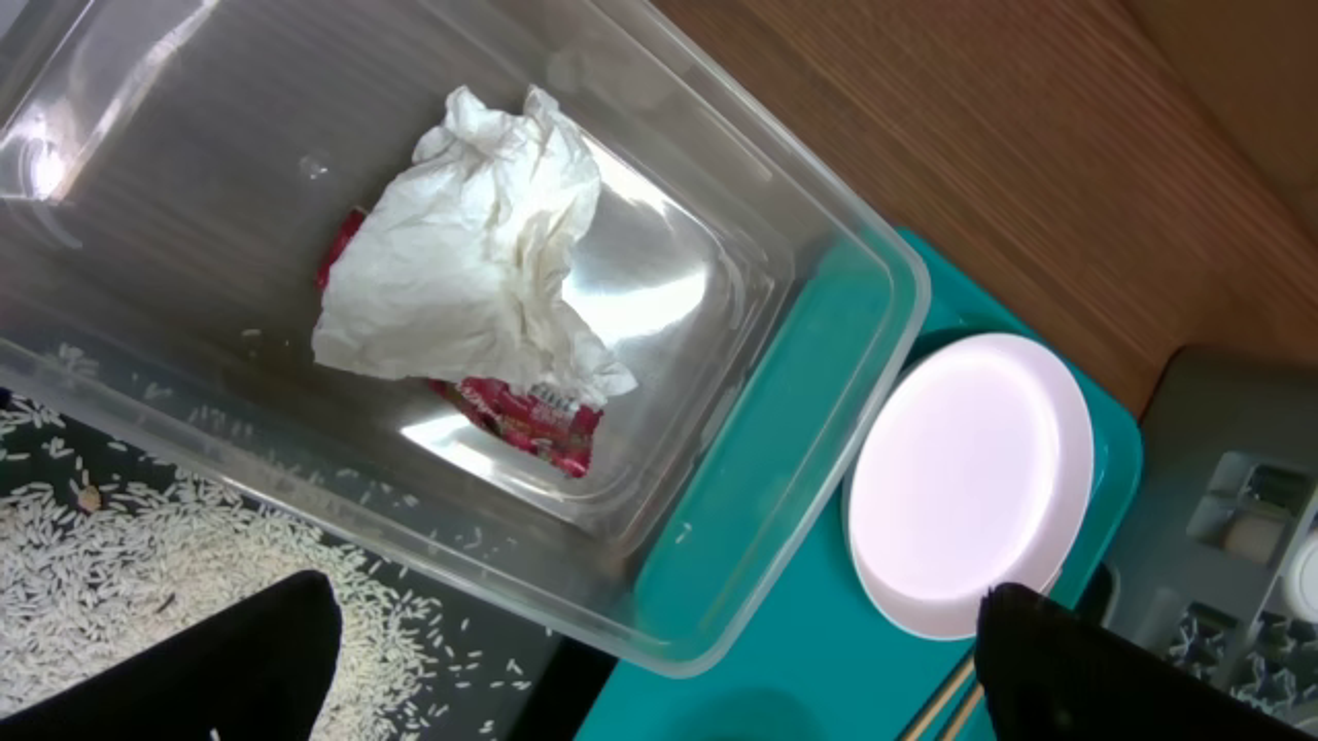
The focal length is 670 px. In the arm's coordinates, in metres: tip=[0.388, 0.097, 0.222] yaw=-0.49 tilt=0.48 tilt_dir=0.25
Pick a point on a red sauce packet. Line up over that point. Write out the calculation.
Red sauce packet: pixel (542, 422)
Where the gripper would land: (496, 396)
Gap right in the picture ~ 0.018 m
Gap up in the picture ~ -0.013 m
Picture right, in the arm's axes = (cos(yaw), sin(yaw)) = (cos(-0.49), sin(-0.49)) = (0.882, -0.471)
Picture up, in the arm's axes = (-sin(yaw), cos(yaw)) = (0.471, 0.882)
Move = gap right * picture right + gap up * picture up = 0.018 * (0.882, -0.471) + (-0.013) * (0.471, 0.882) = (0.010, -0.020) m
New position = tip + move = (0.388, 0.097) + (0.010, -0.020) = (0.398, 0.077) m
Distance to move = sqrt(0.010**2 + (-0.020)**2) = 0.022 m
Already lined up (within 0.02 m)? 0.022 >= 0.02, so no
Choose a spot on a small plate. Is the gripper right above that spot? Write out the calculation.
Small plate: pixel (973, 474)
Where the gripper would land: (496, 396)
Gap right in the picture ~ 0.293 m
Gap up in the picture ~ -0.073 m
Picture right, in the arm's axes = (cos(yaw), sin(yaw)) = (cos(-0.49), sin(-0.49)) = (0.882, -0.471)
Picture up, in the arm's axes = (-sin(yaw), cos(yaw)) = (0.471, 0.882)
Move = gap right * picture right + gap up * picture up = 0.293 * (0.882, -0.471) + (-0.073) * (0.471, 0.882) = (0.224, -0.202) m
New position = tip + move = (0.388, 0.097) + (0.224, -0.202) = (0.612, -0.105) m
Distance to move = sqrt(0.224**2 + (-0.202)**2) = 0.302 m
Lined up (within 0.02 m)? 0.302 >= 0.02, so no
